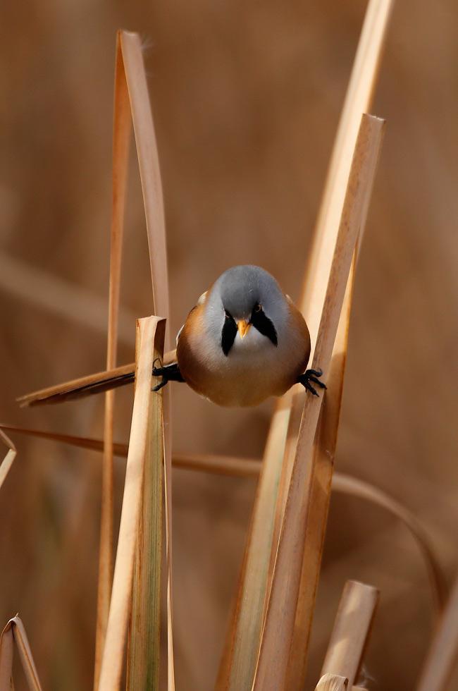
Query: Does a 12 centimeters opening suffice to grasp the bearded reedling bird near (243, 341) across its width?
A: Yes
B: No
Result: A
Query: Need depth of the bearded reedling bird near (243, 341) from the camera.
A: 46.6 centimeters
B: 10.6 centimeters
C: 97.6 centimeters
D: 22.2 centimeters
Result: A
